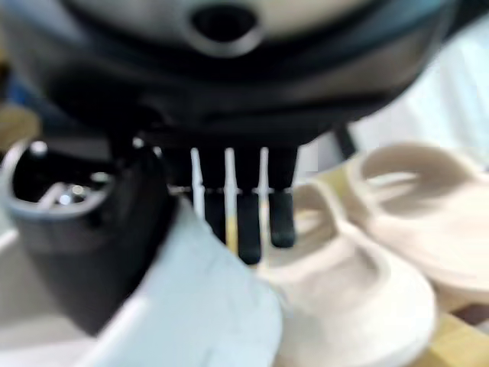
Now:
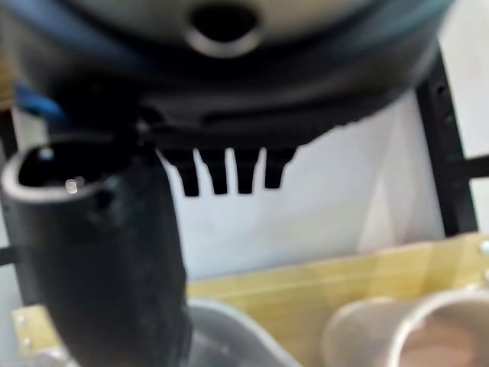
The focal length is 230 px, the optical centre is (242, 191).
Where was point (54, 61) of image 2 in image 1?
on the gripper
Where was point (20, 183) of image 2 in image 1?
on the gripper
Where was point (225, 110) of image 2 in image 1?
on the gripper
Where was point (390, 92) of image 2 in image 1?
on the gripper
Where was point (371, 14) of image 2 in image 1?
on the gripper
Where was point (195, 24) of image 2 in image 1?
on the gripper
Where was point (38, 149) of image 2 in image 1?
on the gripper
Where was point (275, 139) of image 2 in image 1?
on the gripper
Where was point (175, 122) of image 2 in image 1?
on the gripper
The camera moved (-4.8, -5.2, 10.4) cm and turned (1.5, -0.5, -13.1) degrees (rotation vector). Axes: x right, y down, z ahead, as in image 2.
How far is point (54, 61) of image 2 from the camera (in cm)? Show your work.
Match in image 1: it moves with the camera, so can't triangulate
Depth ≈ 4.2 cm
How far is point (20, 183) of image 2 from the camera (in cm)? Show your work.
Match in image 1: it moves with the camera, so can't triangulate
Depth ≈ 5.3 cm
